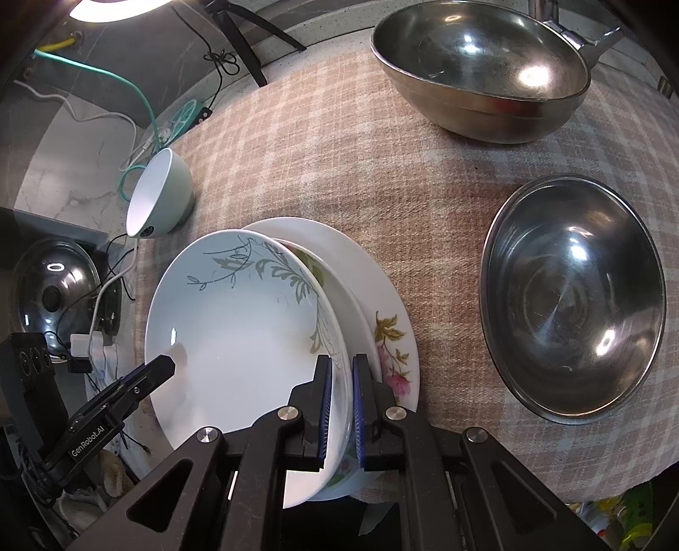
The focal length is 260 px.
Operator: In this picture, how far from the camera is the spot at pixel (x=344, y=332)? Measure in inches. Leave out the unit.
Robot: 5.0
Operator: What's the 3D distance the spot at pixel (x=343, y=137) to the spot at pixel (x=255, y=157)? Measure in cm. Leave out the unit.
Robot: 9.8
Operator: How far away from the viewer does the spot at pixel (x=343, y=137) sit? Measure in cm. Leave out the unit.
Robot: 18.8
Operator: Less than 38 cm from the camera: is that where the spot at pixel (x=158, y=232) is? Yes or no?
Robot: Yes.
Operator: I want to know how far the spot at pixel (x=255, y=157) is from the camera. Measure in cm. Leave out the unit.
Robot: 23.0
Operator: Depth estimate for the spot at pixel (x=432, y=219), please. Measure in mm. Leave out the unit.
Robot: 156
